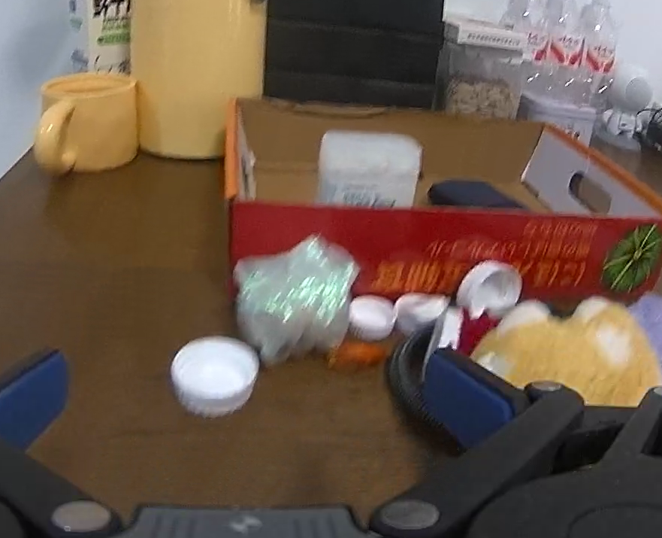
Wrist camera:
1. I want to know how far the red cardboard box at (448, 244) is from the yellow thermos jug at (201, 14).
32.0 cm
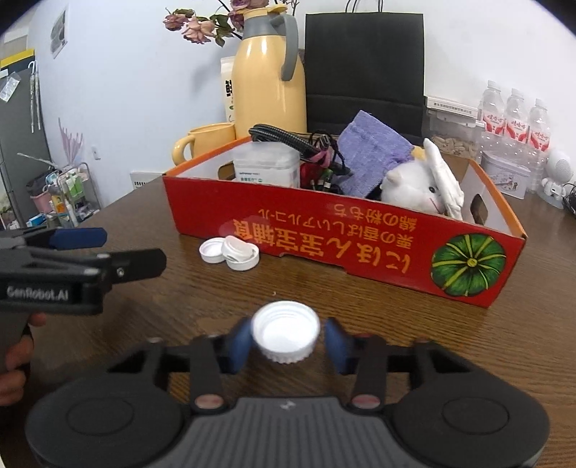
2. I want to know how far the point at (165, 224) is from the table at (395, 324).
28.0 cm
